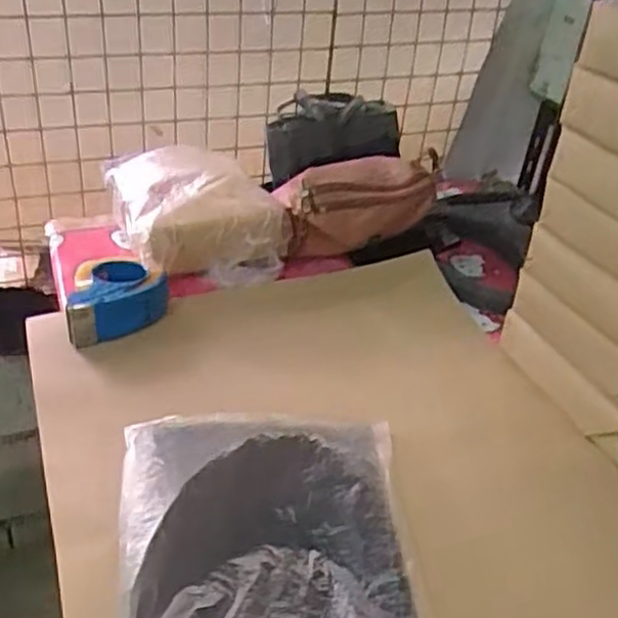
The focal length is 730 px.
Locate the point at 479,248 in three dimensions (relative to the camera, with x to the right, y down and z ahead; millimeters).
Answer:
(274, -95, 1214)

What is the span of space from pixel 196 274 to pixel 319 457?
0.438 m

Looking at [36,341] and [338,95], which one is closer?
[36,341]

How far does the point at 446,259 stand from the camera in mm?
1215

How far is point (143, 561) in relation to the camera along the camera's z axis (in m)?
0.607

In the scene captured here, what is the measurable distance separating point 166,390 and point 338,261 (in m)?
0.414

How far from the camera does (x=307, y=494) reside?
72.0 cm

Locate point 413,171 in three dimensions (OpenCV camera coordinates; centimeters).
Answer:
(16.4, -21.5, 119.3)

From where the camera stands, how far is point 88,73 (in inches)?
46.08

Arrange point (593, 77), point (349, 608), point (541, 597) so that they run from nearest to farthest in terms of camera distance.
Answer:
1. point (349, 608)
2. point (541, 597)
3. point (593, 77)

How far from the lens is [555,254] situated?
3.009 ft

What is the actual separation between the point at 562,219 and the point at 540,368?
214mm

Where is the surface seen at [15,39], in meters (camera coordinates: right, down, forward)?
(-0.437, -0.399, 1.099)

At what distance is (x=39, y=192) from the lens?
1.212m

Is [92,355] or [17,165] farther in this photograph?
[17,165]

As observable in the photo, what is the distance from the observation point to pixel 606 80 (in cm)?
79.9

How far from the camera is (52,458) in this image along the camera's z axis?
0.775 m

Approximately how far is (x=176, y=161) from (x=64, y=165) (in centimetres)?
19.1

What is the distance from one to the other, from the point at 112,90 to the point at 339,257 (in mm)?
457

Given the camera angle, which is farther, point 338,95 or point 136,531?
point 338,95

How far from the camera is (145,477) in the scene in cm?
70.7

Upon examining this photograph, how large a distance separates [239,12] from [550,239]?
646 millimetres

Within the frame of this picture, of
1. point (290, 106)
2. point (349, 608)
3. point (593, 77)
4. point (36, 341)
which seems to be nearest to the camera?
point (349, 608)
